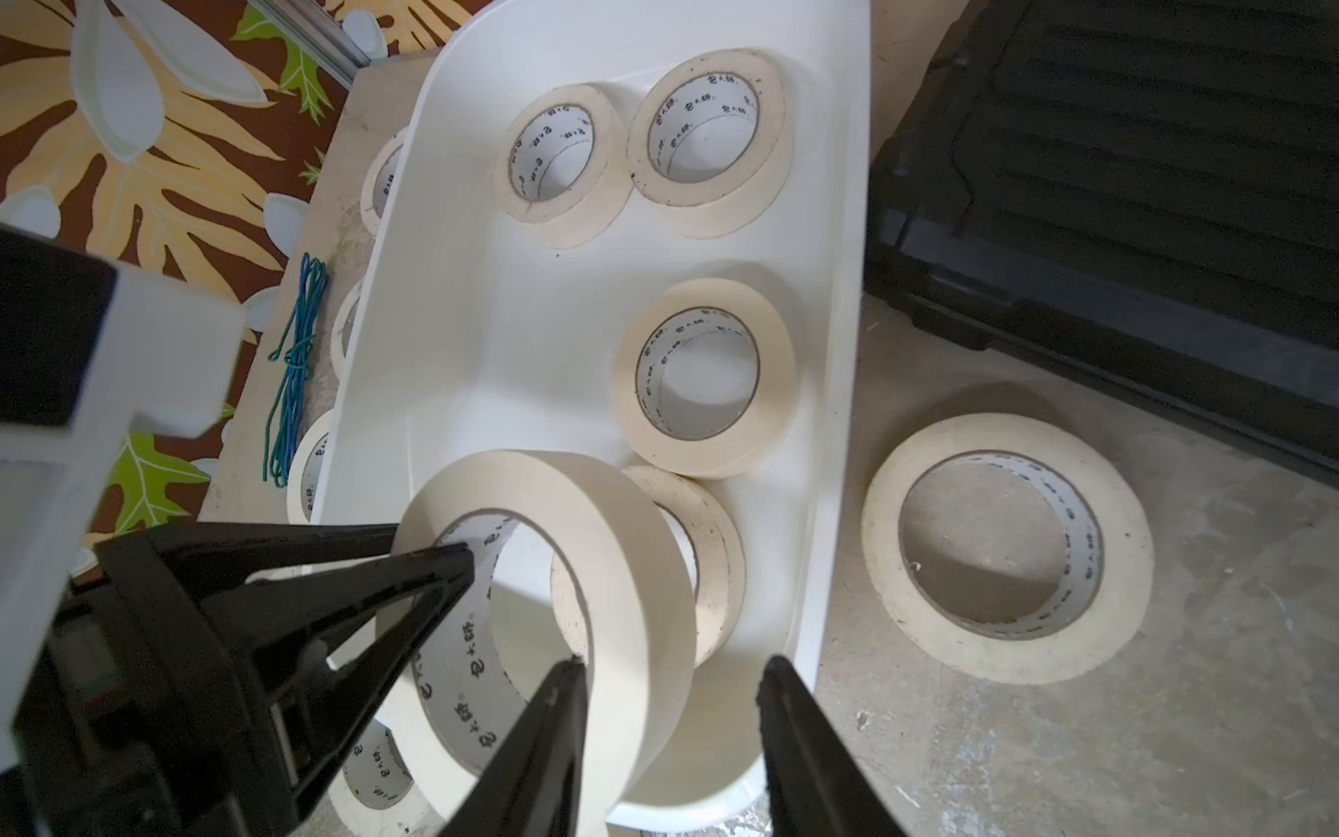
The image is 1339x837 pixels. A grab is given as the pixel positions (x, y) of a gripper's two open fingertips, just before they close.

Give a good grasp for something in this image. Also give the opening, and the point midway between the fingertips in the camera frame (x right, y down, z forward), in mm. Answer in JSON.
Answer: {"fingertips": [[978, 403], [979, 488]], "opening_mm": 43, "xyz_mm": [167, 14, 251]}

